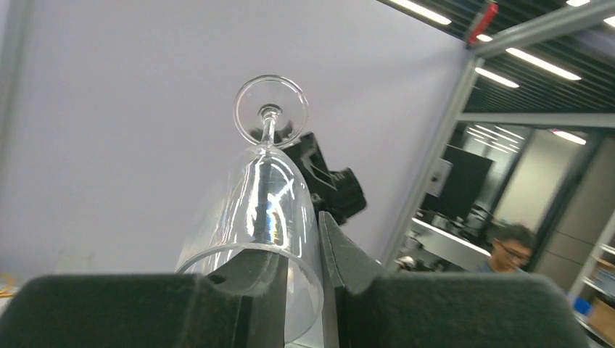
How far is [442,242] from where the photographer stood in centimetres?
107.9

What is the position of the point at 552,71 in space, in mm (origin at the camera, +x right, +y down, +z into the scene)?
(2638, -1145, 3334)

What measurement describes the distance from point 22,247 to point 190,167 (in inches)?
19.30

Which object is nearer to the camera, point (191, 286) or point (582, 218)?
point (191, 286)

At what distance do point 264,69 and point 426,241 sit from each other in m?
0.81

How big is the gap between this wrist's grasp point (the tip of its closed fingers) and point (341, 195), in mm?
331

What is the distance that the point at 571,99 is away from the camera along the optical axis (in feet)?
12.28

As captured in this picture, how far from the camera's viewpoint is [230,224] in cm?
11.5

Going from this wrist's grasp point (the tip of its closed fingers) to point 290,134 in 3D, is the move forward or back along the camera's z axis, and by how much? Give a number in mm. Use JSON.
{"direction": "forward", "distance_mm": 125}

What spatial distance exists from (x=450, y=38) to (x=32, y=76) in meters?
1.01

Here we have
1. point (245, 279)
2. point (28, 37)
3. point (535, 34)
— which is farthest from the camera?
point (28, 37)

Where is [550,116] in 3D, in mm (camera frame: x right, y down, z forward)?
(3204, -808, 4087)

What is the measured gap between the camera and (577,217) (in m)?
3.51

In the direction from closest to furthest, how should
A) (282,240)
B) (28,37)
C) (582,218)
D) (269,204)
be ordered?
1. (282,240)
2. (269,204)
3. (28,37)
4. (582,218)

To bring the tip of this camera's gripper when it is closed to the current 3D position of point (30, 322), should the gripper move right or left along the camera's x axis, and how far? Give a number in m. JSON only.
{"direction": "left", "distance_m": 0.025}

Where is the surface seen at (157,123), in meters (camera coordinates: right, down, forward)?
(-0.375, -0.132, 0.765)

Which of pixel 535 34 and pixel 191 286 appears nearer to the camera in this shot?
pixel 191 286

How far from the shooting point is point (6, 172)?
0.77 m

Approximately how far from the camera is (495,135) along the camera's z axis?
451.9 centimetres

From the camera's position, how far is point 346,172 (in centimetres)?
49.0

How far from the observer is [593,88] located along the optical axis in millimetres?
3369

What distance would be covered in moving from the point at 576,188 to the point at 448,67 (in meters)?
3.98

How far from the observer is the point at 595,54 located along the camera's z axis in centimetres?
280.2

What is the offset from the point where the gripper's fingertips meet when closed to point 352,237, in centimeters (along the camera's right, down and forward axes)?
(12.3, 14.7, 71.2)

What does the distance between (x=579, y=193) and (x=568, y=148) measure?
0.61 meters

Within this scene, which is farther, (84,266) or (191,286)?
(84,266)

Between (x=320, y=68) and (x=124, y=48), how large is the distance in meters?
0.47
